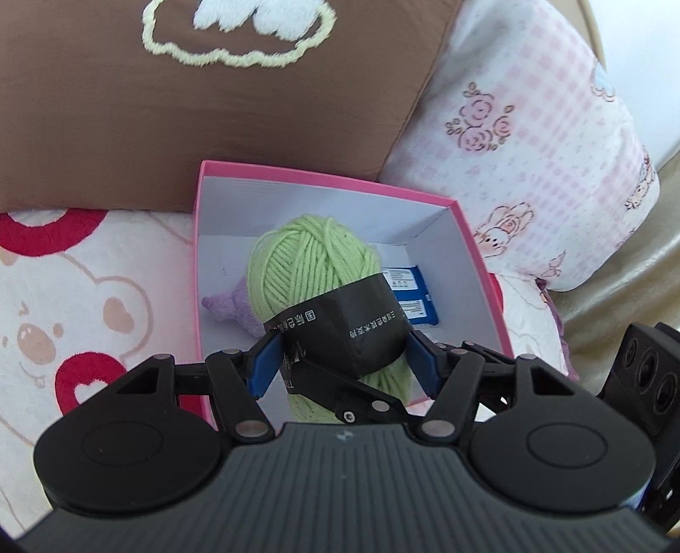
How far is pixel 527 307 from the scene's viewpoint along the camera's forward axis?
1.680 feet

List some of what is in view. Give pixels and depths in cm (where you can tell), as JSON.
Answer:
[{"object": "pink checked pillow", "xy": [531, 149], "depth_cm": 32.5}, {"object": "bear-print blanket", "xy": [85, 298], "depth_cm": 22.5}, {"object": "open pink box", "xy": [476, 238]}, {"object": "green yarn ball", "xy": [313, 264], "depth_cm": 14.6}]

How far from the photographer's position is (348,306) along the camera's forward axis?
5.42 inches

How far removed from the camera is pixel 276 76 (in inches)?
8.52

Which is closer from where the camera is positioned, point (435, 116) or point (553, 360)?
point (435, 116)

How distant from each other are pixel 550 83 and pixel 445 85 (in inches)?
4.97

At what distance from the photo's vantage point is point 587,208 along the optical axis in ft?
1.380

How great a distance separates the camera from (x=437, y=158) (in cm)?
33.9

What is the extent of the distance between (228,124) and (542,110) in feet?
1.104

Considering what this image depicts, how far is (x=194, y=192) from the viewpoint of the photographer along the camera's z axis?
285 mm

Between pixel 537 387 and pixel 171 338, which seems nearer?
pixel 537 387

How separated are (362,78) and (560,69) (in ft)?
0.772

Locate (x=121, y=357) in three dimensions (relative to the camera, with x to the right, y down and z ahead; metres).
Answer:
(-0.196, 0.085, 0.222)

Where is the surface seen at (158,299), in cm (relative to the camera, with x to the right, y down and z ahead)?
(-17.4, 3.6, 26.3)

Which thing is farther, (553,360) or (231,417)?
(553,360)

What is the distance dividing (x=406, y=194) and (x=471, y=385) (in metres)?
0.274

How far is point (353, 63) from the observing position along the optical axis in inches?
8.91

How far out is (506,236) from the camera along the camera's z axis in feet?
1.457
